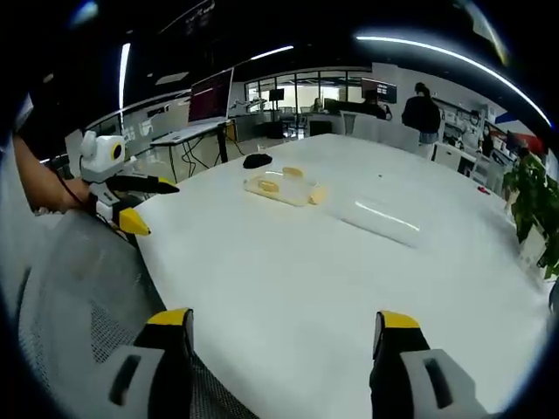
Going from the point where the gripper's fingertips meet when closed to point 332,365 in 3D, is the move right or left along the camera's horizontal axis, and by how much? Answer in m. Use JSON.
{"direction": "right", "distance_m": 0.039}

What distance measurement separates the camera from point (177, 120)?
3.952 m

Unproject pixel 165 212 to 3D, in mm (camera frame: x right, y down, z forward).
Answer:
(-277, -24, 381)

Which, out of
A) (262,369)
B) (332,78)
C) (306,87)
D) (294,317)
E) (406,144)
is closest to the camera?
(262,369)

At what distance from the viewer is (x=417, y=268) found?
214mm

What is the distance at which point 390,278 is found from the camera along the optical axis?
0.687 feet

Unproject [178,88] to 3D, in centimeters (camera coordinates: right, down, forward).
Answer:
(-285.1, -374.7, 352.4)

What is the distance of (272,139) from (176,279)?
4439mm

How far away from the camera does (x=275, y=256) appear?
0.261 meters

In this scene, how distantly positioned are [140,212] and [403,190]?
71.1 centimetres

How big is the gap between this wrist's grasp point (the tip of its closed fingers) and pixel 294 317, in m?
0.075

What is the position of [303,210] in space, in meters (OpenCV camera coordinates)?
(0.044, -0.023, 0.352)

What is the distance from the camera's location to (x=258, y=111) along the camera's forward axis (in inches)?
166.74

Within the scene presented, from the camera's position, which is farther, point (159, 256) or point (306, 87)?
point (306, 87)

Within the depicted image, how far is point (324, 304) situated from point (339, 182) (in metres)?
0.339

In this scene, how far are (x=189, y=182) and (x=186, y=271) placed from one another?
1.234ft

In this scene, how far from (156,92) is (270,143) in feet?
12.169

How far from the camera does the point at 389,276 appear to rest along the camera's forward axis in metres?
0.213

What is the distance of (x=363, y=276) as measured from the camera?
0.219m

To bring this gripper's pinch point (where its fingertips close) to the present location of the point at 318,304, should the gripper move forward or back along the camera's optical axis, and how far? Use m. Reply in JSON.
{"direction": "forward", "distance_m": 0.067}

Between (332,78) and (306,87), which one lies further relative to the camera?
(306,87)

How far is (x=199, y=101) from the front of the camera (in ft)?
2.247

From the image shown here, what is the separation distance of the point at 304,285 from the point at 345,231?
127 mm

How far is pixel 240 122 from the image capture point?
12.903 ft

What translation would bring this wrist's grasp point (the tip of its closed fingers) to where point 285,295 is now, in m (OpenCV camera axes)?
(-0.006, 0.032, 0.080)

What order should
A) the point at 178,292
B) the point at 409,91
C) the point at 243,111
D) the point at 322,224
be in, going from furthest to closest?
the point at 243,111 > the point at 409,91 > the point at 322,224 > the point at 178,292
